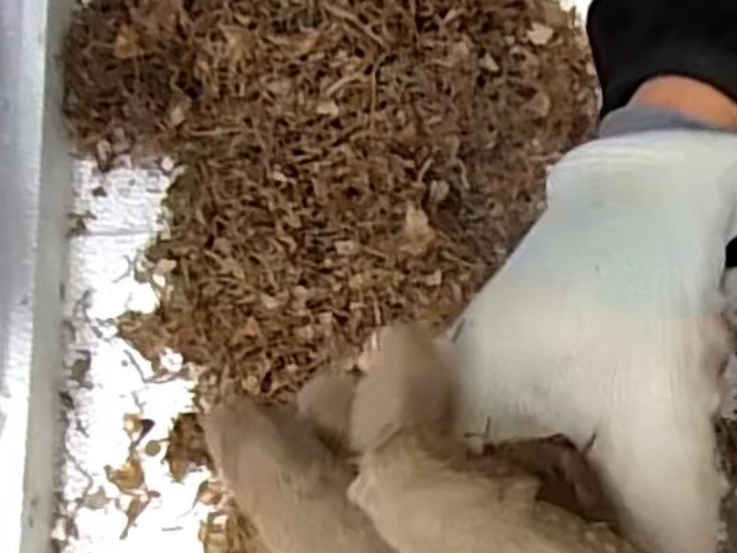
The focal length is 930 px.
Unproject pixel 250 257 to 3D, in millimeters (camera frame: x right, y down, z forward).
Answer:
(-52, -8, 406)

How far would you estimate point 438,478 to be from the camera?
7.53 inches

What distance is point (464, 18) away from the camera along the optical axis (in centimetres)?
42.8

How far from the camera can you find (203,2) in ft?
1.42

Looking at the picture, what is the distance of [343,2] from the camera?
0.41 m

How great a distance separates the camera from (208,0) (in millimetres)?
431

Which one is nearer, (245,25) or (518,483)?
(518,483)

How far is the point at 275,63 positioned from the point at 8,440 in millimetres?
196

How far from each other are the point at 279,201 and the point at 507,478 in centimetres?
22.8

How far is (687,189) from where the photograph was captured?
9.26 inches

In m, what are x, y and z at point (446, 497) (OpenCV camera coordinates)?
(0.016, 0.045, 0.189)

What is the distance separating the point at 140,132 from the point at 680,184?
11.25 inches

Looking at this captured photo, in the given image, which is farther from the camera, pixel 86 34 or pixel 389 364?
pixel 86 34

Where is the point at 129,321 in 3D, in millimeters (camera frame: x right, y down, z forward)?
(-109, 21, 423)

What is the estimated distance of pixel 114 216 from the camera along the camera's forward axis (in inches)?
17.50

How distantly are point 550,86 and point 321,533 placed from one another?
0.962ft

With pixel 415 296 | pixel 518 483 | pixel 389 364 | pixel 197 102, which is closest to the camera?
pixel 518 483

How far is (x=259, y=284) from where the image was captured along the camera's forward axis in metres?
0.41

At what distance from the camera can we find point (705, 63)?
257 mm

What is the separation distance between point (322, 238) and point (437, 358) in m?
0.19

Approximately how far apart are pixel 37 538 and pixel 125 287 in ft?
0.38

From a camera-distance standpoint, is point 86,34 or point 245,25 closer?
point 245,25

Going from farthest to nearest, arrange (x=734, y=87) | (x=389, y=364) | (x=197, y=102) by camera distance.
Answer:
(x=197, y=102)
(x=734, y=87)
(x=389, y=364)
